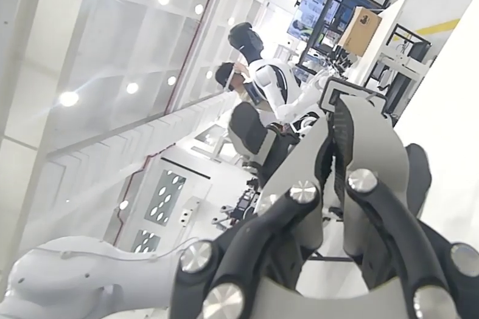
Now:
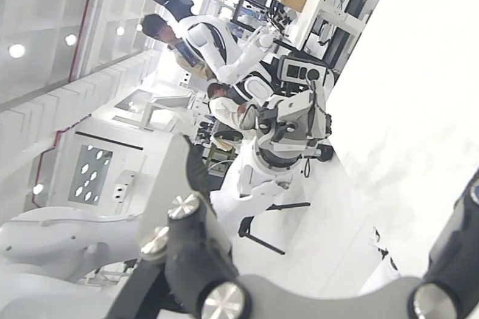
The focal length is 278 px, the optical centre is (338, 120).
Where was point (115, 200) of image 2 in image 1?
[180, 223]
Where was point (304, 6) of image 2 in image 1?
[365, 51]
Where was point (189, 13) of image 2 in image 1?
[259, 57]
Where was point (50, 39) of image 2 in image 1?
[157, 80]
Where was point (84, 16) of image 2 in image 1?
[184, 62]
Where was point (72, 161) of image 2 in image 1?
[153, 183]
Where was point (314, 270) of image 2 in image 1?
out of view
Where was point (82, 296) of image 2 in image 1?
out of view
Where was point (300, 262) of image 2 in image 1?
out of view
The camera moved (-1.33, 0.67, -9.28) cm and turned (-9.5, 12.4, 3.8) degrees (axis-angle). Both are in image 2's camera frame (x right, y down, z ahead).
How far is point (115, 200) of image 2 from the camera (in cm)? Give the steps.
Match in image 1: (180, 223)
Lens distortion: too large to triangulate
Estimated depth ≈ 491.4 cm
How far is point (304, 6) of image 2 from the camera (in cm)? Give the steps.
Match in image 1: (365, 51)
Lens distortion: small
Without the rotation = (365, 51) rotated by (9.5, -12.4, -3.8) degrees = (298, -1)
Parallax in y = -1 − 6 = -7 px, too small to triangulate
Estimated depth ≈ 181.0 cm
